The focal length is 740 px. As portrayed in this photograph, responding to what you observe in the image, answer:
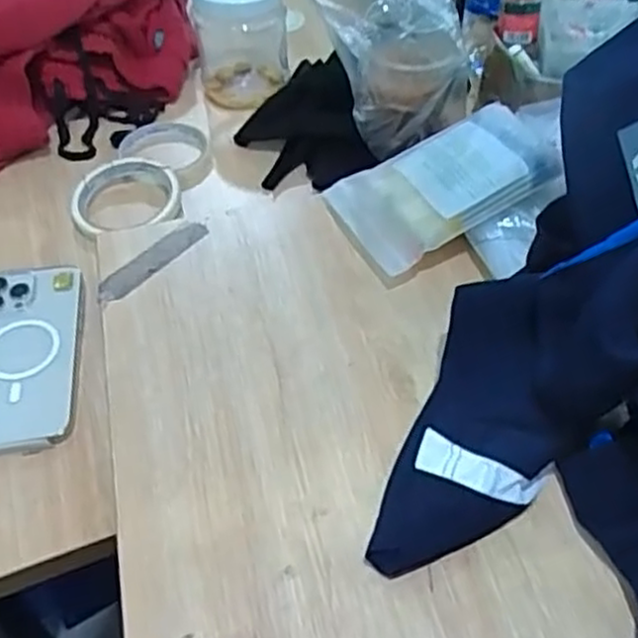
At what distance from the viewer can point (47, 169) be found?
727 mm

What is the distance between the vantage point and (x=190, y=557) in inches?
17.06

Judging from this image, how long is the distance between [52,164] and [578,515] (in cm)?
56.9

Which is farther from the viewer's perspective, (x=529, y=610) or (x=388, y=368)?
(x=388, y=368)

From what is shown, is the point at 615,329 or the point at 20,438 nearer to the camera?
the point at 615,329

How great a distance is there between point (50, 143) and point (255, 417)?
41.1 centimetres

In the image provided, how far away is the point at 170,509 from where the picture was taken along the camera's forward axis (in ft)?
1.479

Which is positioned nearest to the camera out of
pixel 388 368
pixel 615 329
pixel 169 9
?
pixel 615 329

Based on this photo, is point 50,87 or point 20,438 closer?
point 20,438

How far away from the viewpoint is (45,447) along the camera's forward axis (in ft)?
1.738

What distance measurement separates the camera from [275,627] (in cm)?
41.2

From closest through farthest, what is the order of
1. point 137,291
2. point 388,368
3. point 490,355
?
point 490,355 → point 388,368 → point 137,291

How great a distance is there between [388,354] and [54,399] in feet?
0.785

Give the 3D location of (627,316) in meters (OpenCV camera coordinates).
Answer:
(0.174, -0.001, 0.407)

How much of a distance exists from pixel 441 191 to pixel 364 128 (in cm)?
15.5

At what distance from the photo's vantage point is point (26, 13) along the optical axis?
0.702 m

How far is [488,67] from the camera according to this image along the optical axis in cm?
73.6

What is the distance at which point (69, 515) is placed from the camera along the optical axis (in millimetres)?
498

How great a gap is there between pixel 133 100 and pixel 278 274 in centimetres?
33.0

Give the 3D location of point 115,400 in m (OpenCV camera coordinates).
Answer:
(-0.139, 0.055, 0.528)

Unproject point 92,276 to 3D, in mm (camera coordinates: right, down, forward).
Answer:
(-195, -38, 656)

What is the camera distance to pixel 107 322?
1.850ft

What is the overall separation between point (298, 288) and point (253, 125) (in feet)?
0.887
